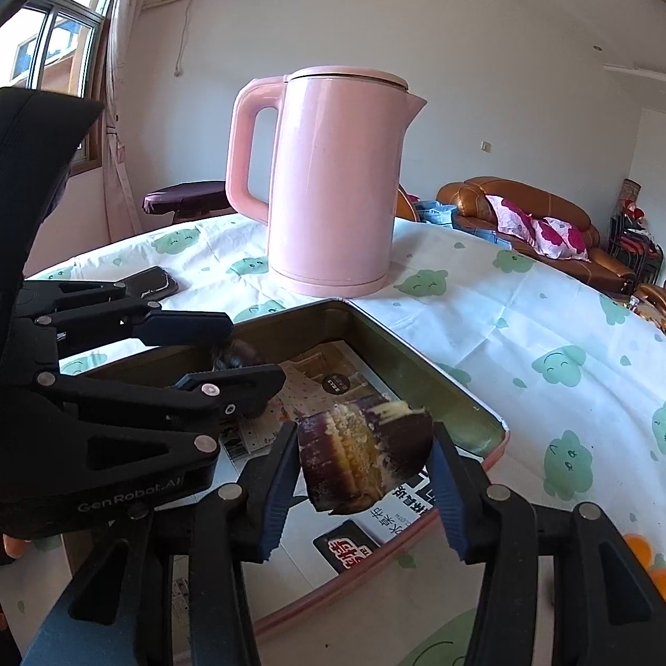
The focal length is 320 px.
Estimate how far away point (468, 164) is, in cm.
233.8
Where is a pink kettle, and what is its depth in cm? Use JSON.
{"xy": [344, 121], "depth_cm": 22.8}
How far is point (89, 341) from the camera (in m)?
0.105
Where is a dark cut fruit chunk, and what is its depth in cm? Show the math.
Location: (364, 448)
Edges: (302, 467), (432, 440)
Size in the image = √((432 - 302)² + (467 - 440)²) = 133 px
Actual size ≈ 4.4 cm
Depth = focal length × actual size / size in the image = 320 × 4.4 / 133 = 10.6 cm
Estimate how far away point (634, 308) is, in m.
1.274
